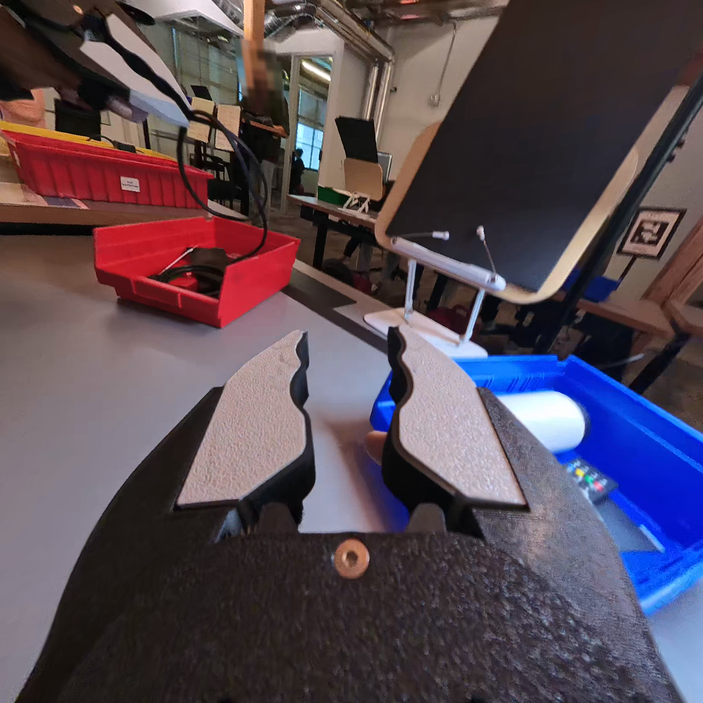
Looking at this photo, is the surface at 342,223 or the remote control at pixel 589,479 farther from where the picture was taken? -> The surface at 342,223
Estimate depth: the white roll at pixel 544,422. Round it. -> 32 cm
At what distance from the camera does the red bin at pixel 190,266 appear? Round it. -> 53 cm
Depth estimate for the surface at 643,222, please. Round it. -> 204 cm
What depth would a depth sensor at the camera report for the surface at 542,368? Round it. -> 39 cm
